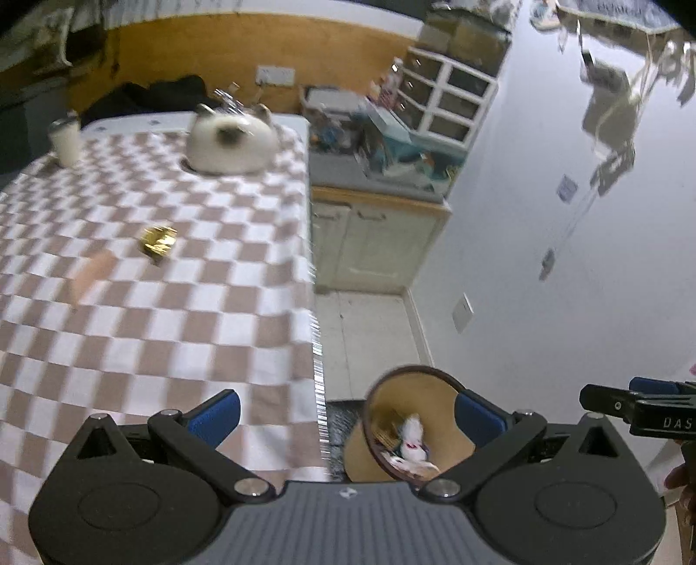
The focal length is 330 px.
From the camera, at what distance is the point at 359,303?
141.5 cm

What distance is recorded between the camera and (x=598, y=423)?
73 millimetres

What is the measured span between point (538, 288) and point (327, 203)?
2.329 feet

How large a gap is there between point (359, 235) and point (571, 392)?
0.888 metres

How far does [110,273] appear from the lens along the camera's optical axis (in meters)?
0.316

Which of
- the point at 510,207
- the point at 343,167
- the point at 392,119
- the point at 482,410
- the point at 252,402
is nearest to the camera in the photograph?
the point at 482,410

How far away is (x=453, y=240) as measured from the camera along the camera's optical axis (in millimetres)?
1112

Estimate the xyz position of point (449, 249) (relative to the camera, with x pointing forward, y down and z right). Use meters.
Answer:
(1.133, -0.247, 0.374)

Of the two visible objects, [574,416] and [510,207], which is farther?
[510,207]

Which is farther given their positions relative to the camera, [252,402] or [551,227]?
[551,227]

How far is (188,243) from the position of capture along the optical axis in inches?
14.76

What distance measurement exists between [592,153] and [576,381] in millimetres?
510

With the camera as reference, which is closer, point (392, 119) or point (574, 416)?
point (574, 416)

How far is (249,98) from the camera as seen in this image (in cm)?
117.2

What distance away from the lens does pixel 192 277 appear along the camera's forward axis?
1.120 feet

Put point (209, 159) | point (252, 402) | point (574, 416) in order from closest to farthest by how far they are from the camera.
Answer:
point (252, 402)
point (209, 159)
point (574, 416)

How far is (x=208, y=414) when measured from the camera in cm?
10.6

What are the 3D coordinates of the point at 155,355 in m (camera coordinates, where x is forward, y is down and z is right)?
(0.271, 0.037, -0.185)

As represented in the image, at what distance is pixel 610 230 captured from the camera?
483 millimetres

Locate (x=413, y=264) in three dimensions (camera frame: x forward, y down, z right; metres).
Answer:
(1.349, -0.221, 0.278)

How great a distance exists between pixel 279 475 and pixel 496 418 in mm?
189

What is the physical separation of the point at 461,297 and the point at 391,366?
0.388 metres

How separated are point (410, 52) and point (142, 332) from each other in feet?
3.988
